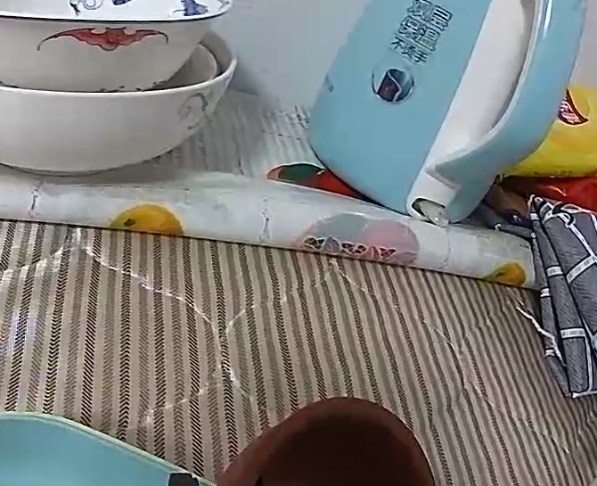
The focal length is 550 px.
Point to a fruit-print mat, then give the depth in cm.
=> (44, 196), 25.6 cm
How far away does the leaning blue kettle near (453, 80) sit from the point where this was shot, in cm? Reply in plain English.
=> About 31.9 cm.
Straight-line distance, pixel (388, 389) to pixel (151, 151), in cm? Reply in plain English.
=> The distance is about 17.3 cm.
